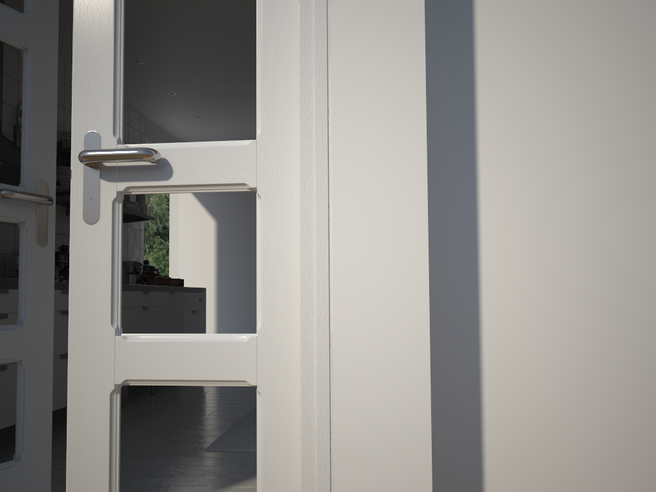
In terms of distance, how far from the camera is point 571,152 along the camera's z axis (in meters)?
1.36

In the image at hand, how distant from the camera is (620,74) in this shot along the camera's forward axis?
1353 mm

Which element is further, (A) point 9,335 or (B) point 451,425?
(A) point 9,335

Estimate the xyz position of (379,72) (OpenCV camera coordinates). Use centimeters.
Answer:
(11, -42, 120)

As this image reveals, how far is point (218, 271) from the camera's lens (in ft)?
21.6

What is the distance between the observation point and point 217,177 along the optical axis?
1284mm

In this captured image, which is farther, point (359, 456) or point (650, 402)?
point (650, 402)

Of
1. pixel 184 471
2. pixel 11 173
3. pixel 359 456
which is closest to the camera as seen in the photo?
pixel 359 456

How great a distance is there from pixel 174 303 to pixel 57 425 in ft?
5.13

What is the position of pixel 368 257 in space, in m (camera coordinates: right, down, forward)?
(0.08, -0.02, 1.18)

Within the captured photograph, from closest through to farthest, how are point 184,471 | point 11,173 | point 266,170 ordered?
point 266,170, point 184,471, point 11,173

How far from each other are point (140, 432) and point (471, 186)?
2.52m

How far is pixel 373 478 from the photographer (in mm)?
1162

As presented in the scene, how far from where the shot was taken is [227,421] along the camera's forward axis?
3.41m

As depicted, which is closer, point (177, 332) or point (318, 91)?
point (318, 91)

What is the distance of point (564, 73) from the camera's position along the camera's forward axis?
4.48 feet

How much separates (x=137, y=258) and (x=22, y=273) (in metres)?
3.82

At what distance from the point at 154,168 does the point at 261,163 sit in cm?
25

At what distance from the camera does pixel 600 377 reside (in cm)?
132

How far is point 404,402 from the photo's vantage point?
1.16 m

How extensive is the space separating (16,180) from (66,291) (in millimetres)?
883

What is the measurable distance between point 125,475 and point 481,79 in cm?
207

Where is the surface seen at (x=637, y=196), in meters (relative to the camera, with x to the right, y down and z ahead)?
(0.73, -0.17, 1.33)
